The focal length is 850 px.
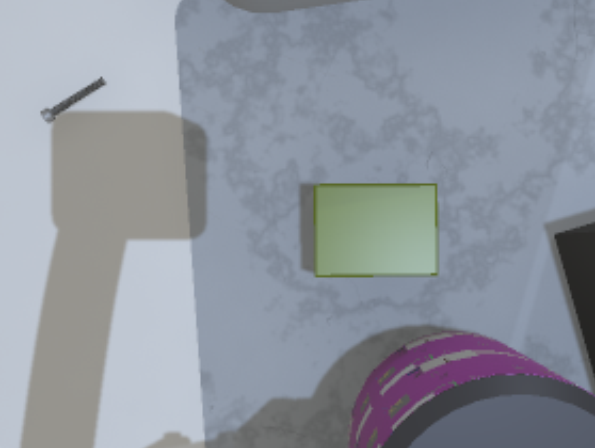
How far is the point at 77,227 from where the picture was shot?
1.000ft

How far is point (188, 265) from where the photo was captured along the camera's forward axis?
0.30m

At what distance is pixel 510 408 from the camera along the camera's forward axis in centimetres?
18.7

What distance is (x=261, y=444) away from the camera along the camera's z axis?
298 millimetres

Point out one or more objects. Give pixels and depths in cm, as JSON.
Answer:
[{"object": "bolt", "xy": [71, 101], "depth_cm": 30.3}, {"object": "block", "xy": [374, 229], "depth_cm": 26.0}]

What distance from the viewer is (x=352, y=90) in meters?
0.30
